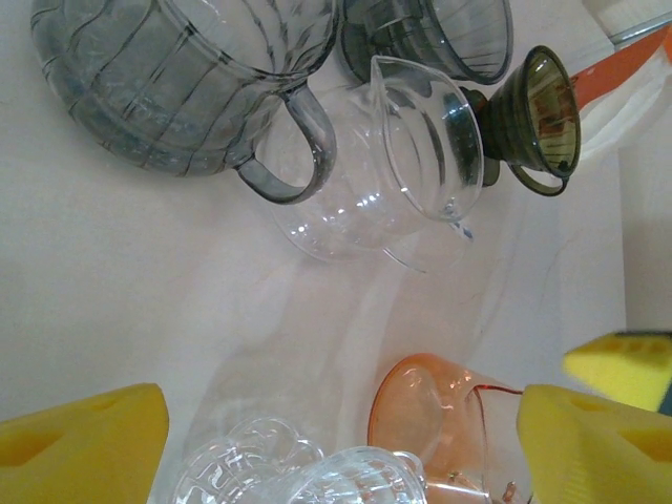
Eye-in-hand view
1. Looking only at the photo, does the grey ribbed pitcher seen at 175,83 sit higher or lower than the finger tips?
In the photo, the grey ribbed pitcher seen at 175,83 appears higher than the finger tips.
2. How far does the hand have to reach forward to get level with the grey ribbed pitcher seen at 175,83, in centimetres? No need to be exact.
Along the tool axis, the grey ribbed pitcher seen at 175,83 sits beyond the tool tip by 9 centimeters.
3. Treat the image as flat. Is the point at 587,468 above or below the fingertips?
The point at 587,468 appears below the fingertips in the image.
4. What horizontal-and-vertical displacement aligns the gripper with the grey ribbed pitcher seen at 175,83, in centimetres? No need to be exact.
Centering the claw on the grey ribbed pitcher seen at 175,83 means moving it 6 centimeters left and 6 centimeters up.
